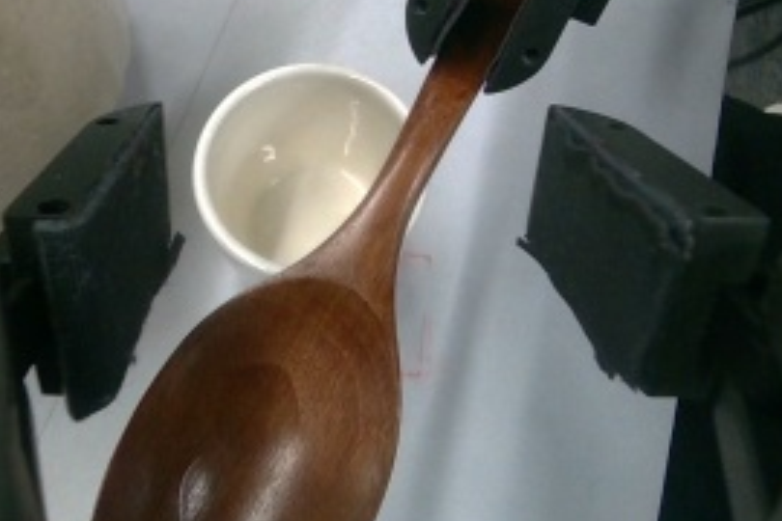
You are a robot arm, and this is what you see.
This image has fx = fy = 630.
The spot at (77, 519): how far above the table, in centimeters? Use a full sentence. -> The spot at (77, 519) is 0.0 centimeters above the table.
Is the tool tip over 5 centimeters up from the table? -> Yes
